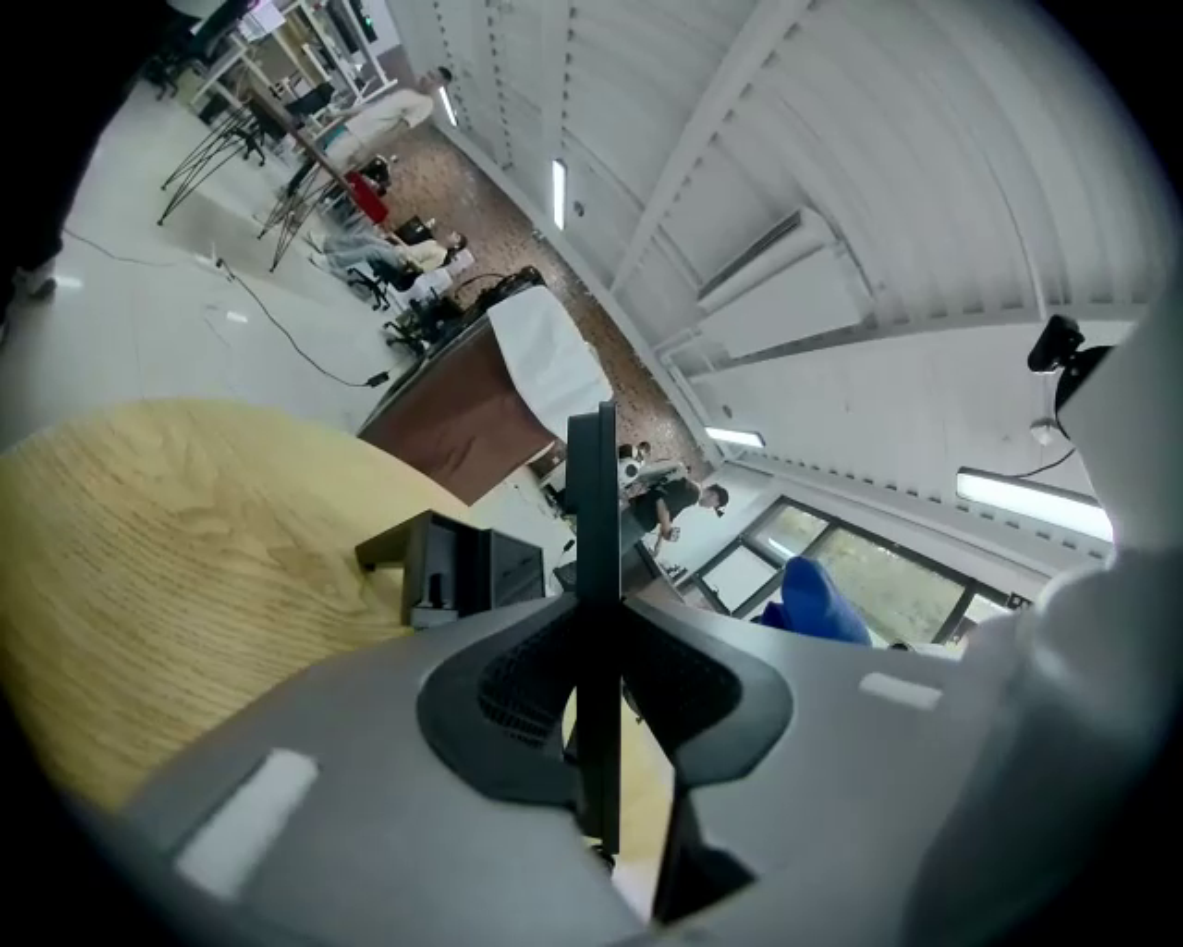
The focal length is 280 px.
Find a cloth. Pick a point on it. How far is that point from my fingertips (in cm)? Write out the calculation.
Where the fingertips would meet: pixel (614, 593), depth ≈ 11.0 cm
Cloth: pixel (557, 372), depth ≈ 74.2 cm
Ahead = object depth − fingertip depth = 74.2 − 11.0 = 63.2 cm
Right of the fingertips ≈ -11.4 cm
Down from the fingertips ≈ -30.9 cm
Straight-line distance = √(ahead² + right² + down²) = √(63.2² + (-11.4)² + (-30.9)²) = 71.3 cm
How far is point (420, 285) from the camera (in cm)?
290.4
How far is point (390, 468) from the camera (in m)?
0.271
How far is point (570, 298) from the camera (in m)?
3.951
